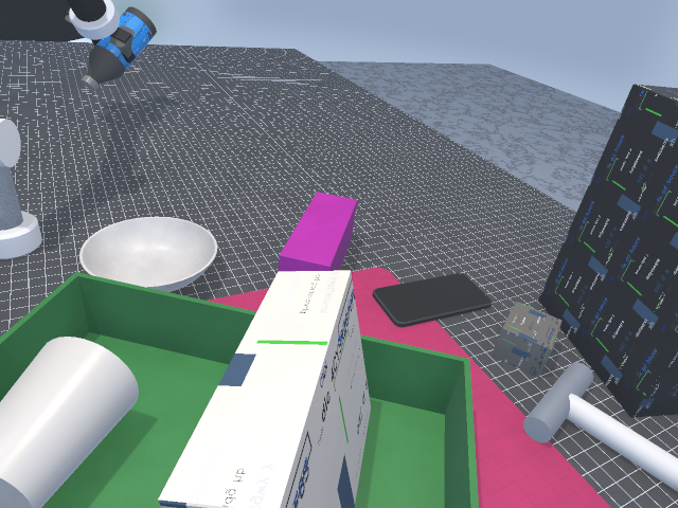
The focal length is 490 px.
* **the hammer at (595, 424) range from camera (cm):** 46.1
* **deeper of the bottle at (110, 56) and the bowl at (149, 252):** bottle
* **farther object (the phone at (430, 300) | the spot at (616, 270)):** phone at (430, 300)
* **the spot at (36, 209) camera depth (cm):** 69.5
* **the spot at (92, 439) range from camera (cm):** 35.6
